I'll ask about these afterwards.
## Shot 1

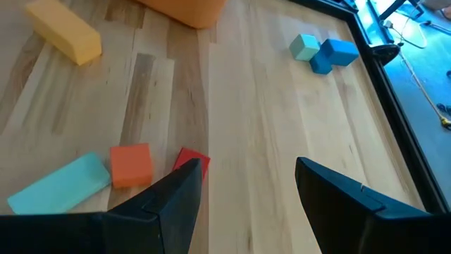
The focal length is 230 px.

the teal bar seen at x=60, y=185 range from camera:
17.3 centimetres
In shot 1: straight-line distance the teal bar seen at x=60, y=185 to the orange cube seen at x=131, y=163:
5.4 centimetres
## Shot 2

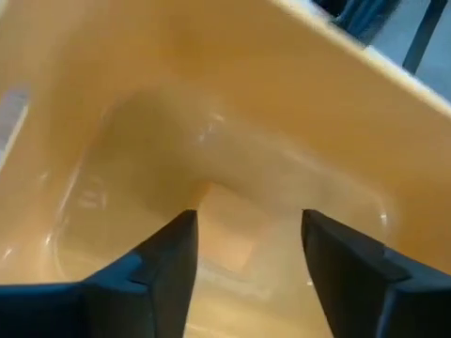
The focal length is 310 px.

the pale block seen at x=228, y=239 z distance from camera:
15.7 centimetres
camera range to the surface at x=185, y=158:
15.1 centimetres
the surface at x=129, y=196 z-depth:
14.5 centimetres
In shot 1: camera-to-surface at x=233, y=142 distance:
26.2 centimetres
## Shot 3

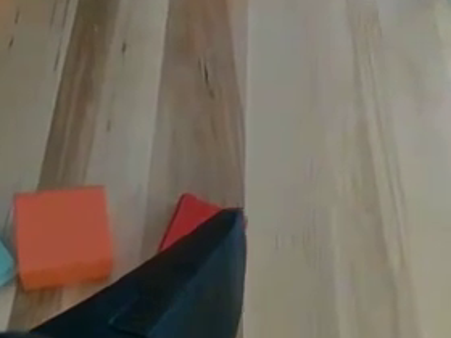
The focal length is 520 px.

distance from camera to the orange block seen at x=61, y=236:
19.6 centimetres
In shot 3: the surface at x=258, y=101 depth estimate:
27.4 centimetres
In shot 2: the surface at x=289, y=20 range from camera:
8.8 centimetres
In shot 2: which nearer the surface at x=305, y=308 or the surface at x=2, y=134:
the surface at x=2, y=134
